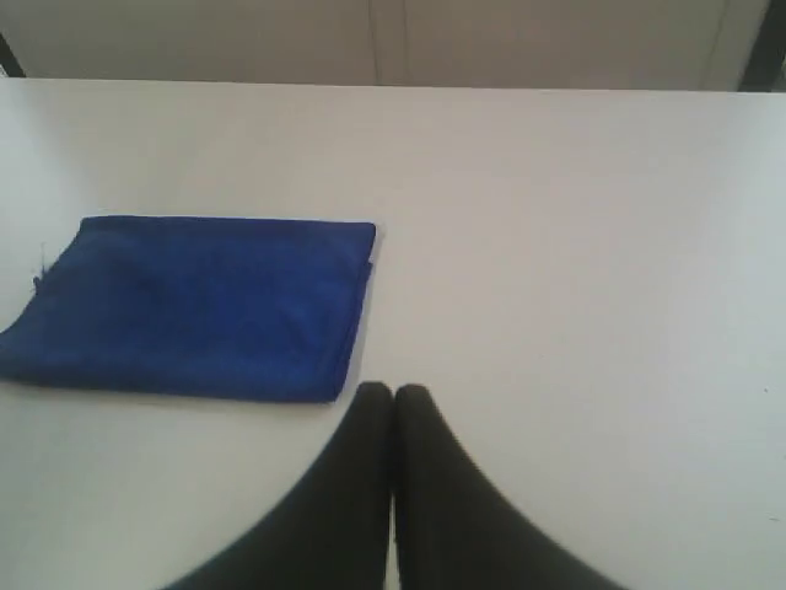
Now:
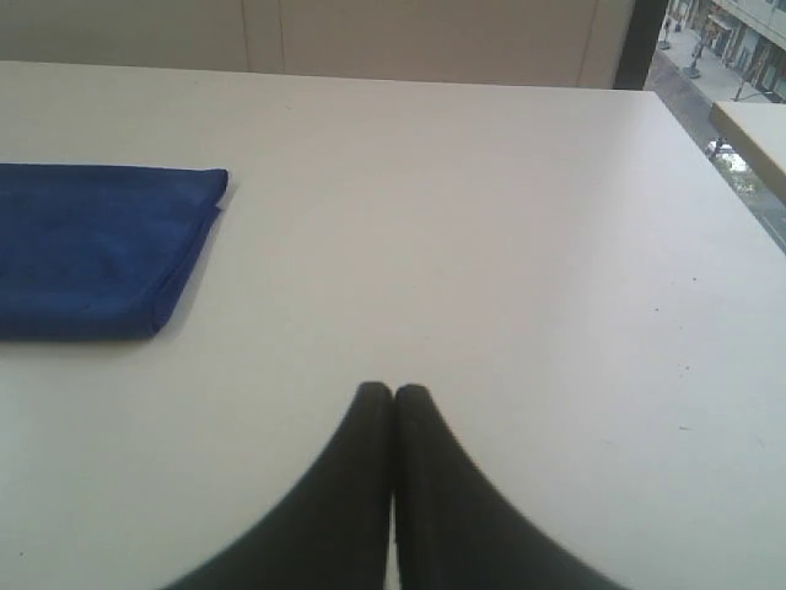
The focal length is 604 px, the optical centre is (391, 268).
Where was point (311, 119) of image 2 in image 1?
[442, 148]
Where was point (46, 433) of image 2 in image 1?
[271, 486]
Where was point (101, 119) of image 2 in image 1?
[262, 157]
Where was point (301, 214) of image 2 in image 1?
[440, 268]
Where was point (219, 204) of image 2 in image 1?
[370, 259]
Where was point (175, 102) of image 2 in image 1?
[320, 132]
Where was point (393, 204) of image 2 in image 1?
[522, 255]
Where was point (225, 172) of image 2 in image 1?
[373, 226]
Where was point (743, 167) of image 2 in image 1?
out of view
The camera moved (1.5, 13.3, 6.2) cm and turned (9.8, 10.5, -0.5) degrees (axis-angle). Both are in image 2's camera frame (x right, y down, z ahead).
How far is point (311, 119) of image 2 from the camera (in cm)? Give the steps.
In image 1: (442, 148)
Lens distortion: small
With the camera's turn undone = (442, 148) rotated by (-9.8, -10.5, 0.5) degrees = (331, 253)
Disparity in y = 253 − 119 = 134 px
Pixels from centre = 253 − 268 = -15 px
Depth = (focal length × move down − pixels from centre × move ahead) ÷ disparity = (604 × 13.3 − (-15) × 6.2) ÷ 134 = (8033.2 − (-93)) ÷ 134 = 8126.2 ÷ 134 = 60.6 cm
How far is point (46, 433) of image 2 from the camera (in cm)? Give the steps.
In image 1: (271, 486)
Lens distortion: small
With the camera's turn undone = (271, 486) rotated by (-9.8, -10.5, 0.5) degrees = (131, 628)
Disparity in y = 628 − 433 = 195 px
Pixels from centre = 628 − 268 = 360 px
Depth = (focal length × move down − pixels from centre × move ahead) ÷ disparity = (604 × 13.3 − 360 × 6.2) ÷ 195 = (8033.2 − 2232) ÷ 195 = 5801.2 ÷ 195 = 29.7 cm
